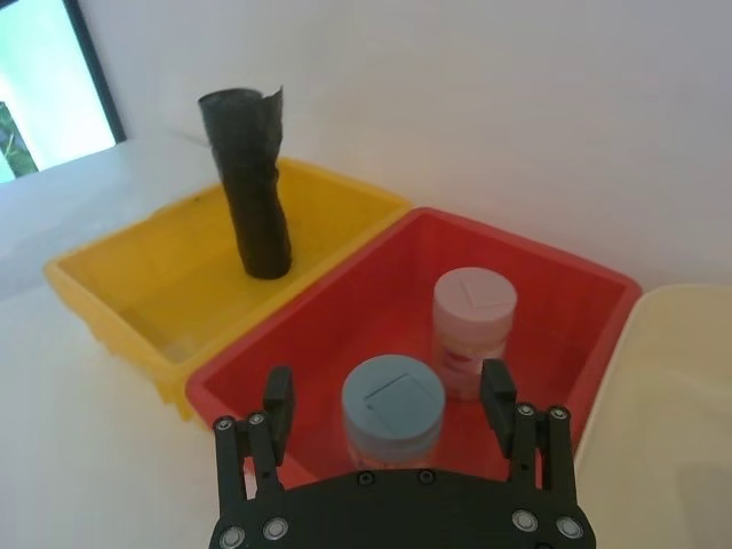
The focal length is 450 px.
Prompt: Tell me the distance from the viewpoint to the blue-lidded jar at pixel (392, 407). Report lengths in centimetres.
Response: 22 cm

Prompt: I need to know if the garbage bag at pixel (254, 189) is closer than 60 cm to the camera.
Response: yes

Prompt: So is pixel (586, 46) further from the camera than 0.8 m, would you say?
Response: no

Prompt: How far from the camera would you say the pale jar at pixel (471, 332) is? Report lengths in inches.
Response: 11 in

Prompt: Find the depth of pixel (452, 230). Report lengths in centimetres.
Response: 36 cm

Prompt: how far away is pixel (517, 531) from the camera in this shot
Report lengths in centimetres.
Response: 10 cm

